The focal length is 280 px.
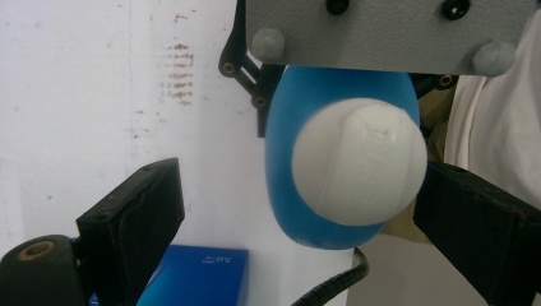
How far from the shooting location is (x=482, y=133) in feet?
1.163

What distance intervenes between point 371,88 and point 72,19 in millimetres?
392

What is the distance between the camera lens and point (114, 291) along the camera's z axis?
0.213 feet

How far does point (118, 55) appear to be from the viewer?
0.336m

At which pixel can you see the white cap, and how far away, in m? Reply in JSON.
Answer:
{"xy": [360, 163], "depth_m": 0.067}

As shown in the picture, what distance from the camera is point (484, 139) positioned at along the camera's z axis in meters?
0.352

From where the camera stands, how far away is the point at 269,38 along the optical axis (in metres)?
0.063

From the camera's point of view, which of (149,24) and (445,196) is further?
(149,24)

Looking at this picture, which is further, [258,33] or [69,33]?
[69,33]

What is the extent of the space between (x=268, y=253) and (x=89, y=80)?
31.6 cm

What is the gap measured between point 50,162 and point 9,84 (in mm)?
107

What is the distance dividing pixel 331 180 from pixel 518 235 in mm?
45

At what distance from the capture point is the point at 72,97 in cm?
34.7

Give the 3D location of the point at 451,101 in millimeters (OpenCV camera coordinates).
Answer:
(277, -80, 423)

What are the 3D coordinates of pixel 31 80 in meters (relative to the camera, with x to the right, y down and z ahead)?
(-0.301, -0.091, 0.345)

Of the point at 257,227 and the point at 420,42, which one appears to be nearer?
the point at 420,42

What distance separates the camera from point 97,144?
0.355m

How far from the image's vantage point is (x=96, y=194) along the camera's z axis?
0.366 metres
